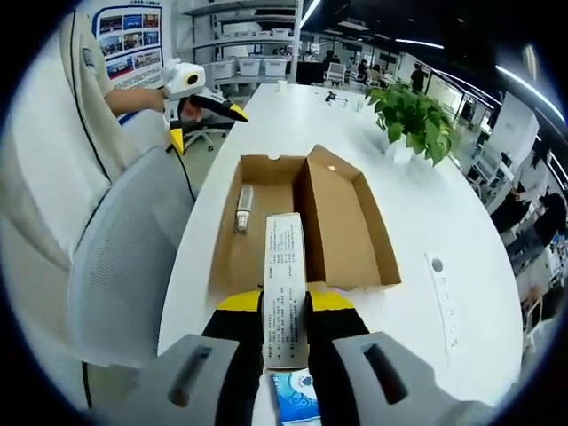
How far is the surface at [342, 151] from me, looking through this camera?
61.7 cm
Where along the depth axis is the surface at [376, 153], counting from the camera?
64.2 cm
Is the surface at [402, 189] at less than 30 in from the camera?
yes
